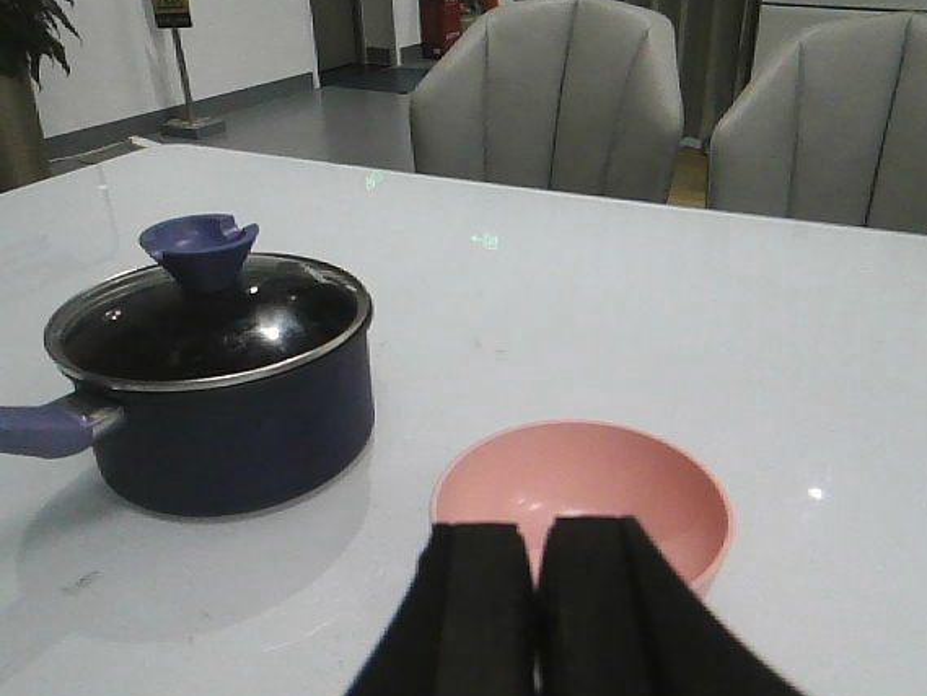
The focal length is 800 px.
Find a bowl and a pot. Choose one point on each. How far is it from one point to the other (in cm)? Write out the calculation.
Bowl: pixel (544, 470), depth: about 41.5 cm
Pot: pixel (215, 364), depth: about 40.4 cm
Gap in the image plane: about 17.4 cm
Depth gap = 41.5 - 40.4 = 1.1 cm
Straight-line distance = sqrt(gap in the image plane^2 + depth gap^2) = sqrt(17.4^2 + 1.1^2) = 17.4 cm
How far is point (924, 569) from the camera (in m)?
0.408
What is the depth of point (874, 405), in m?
0.546
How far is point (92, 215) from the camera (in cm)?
87.0
